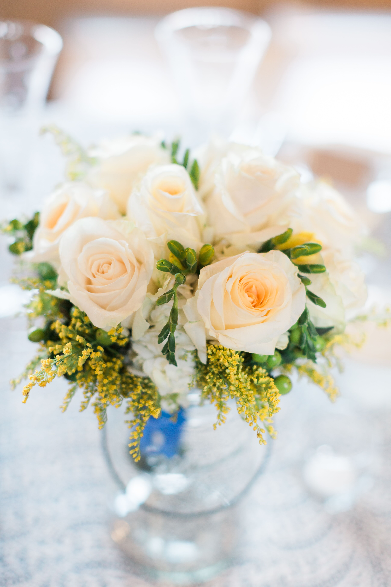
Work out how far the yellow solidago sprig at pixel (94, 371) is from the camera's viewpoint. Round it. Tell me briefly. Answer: Roughly 33 cm from the viewpoint.
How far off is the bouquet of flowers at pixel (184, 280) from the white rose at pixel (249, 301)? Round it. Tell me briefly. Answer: roughly 4 cm
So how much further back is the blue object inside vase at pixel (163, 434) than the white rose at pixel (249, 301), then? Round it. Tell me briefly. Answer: 8 cm more distance.
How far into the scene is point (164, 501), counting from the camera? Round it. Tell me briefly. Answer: Somewhere near 40 cm.
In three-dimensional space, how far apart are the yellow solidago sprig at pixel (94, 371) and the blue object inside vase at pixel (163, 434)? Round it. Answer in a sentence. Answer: I'd say 8 cm.
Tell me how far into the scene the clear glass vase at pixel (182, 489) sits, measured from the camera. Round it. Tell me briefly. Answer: About 39 cm.
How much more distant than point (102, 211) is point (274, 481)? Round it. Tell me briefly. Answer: 9 cm, approximately.
